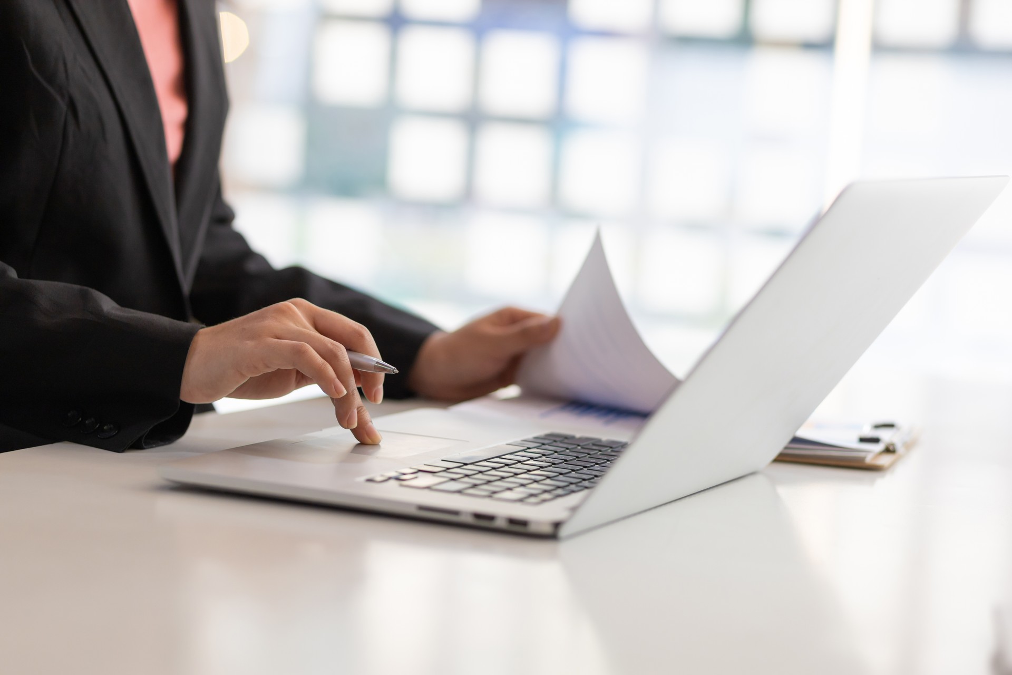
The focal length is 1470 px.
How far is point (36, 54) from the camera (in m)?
0.91
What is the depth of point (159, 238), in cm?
101.4
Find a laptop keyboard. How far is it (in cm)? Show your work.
Location: (515, 470)
Opposite edges: (367, 480), (620, 453)
Size in the image = √((620 - 367)² + (480 - 453)²) = 254 px
True size ≈ 12.7 cm
Distance from the camera = focal length · true size / size in the image = 1470 · 12.7 / 254 = 73.5 cm
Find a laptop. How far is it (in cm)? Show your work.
Location: (682, 425)
Opposite edges: (172, 480), (1004, 182)
Size in the image = √((1004 - 172)² + (480 - 182)²) = 884 px
True size ≈ 42.9 cm
Distance from the camera = focal length · true size / size in the image = 1470 · 42.9 / 884 = 71.3 cm
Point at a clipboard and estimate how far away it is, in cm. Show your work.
Location: (850, 444)
Opposite edges: (776, 455), (916, 441)
Size in the image = √((916 - 776)² + (455 - 441)²) = 141 px
True size ≈ 8.5 cm
Distance from the camera = focal length · true size / size in the image = 1470 · 8.5 / 141 = 88.6 cm
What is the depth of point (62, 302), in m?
0.80
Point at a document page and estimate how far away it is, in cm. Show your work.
Location: (596, 349)
Opposite edges: (594, 238), (616, 408)
Size in the image = √((616 - 594)² + (408 - 238)²) = 171 px
True size ≈ 11.5 cm
Distance from the camera = focal length · true size / size in the image = 1470 · 11.5 / 171 = 98.9 cm
